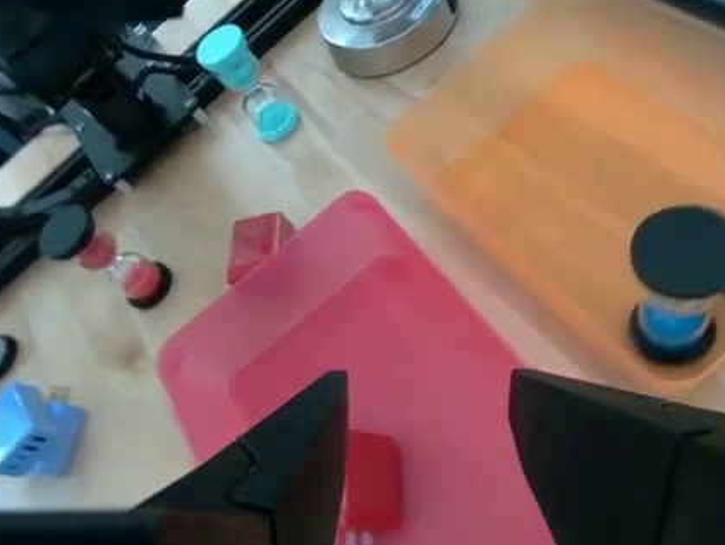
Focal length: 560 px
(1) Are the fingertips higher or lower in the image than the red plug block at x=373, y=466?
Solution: The fingertips are higher in the image.
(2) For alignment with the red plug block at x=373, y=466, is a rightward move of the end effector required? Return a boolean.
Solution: False
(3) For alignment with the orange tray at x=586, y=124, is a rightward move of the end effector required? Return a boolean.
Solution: True
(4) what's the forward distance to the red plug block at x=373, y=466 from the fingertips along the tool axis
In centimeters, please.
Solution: 17.8 centimeters along the approach axis.
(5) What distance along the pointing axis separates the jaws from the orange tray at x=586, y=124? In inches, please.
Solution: The orange tray at x=586, y=124: 13.3 inches.
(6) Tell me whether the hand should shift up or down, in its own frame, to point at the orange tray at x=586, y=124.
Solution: You'd move up.
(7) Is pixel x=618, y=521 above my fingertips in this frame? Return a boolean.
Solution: False.
